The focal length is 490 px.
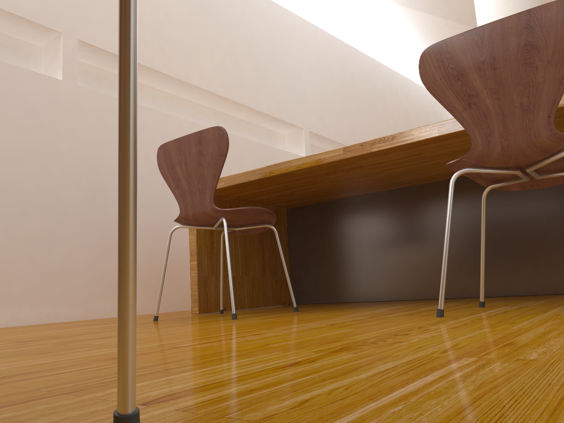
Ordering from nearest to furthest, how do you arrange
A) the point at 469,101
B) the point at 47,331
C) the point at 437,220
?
1. the point at 469,101
2. the point at 47,331
3. the point at 437,220

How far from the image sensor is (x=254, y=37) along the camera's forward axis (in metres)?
3.88

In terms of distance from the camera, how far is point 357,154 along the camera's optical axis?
5.90 feet

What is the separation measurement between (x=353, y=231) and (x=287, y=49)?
2261 millimetres

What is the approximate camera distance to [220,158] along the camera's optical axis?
1.76 metres

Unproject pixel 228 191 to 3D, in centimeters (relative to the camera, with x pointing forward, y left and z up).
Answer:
(230, 25, 9)

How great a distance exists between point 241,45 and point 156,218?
163 centimetres

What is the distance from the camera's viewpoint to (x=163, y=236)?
9.39ft

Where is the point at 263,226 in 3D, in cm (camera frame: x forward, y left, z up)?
(198, 7, -6)

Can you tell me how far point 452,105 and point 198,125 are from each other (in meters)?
2.24

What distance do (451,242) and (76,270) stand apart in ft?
5.95

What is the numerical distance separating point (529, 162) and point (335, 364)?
87cm

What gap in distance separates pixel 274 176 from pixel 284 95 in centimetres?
222

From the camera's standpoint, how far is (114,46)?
2.78m

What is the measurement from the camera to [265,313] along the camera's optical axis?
6.29ft

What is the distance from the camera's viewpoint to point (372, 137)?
5.38 meters

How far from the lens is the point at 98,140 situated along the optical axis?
261 cm

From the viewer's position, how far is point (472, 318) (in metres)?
1.08

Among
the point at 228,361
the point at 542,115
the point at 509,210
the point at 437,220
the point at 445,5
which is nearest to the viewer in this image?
the point at 228,361

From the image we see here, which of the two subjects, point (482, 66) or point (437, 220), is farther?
point (437, 220)

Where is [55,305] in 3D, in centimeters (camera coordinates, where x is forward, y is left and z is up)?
(229, 106, -44)

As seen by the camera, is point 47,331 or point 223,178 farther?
point 223,178

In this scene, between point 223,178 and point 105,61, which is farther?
point 105,61
